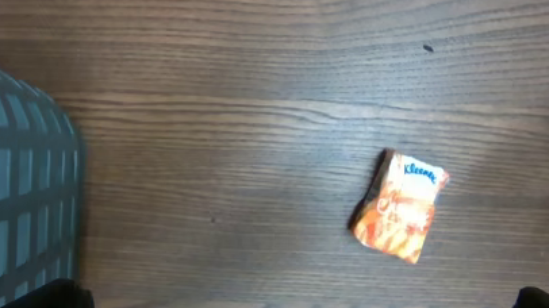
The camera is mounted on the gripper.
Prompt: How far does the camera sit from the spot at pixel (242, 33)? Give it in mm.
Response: 350 millimeters

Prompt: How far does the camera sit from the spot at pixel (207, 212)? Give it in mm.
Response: 353 millimeters

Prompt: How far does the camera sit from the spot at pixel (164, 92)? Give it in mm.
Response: 351 millimeters

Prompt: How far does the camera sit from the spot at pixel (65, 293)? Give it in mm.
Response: 93 millimeters

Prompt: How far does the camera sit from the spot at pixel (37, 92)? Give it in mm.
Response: 287 millimeters

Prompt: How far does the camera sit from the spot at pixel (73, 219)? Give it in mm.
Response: 320 millimeters

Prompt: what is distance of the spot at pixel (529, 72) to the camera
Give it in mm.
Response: 347 millimeters

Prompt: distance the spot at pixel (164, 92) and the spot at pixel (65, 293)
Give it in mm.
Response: 273 millimeters

